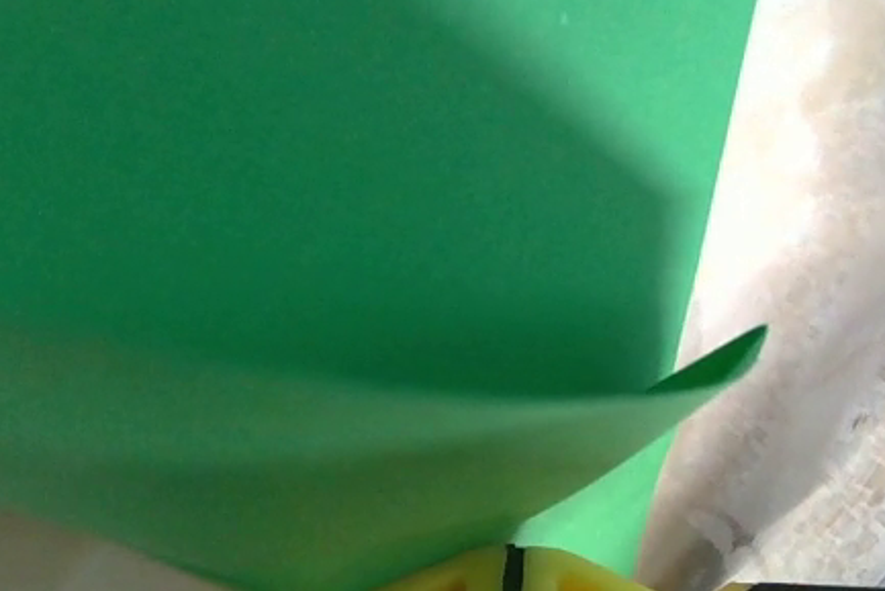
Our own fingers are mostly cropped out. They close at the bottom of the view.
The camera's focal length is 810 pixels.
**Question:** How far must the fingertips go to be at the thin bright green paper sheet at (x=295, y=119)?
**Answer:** 66 millimetres

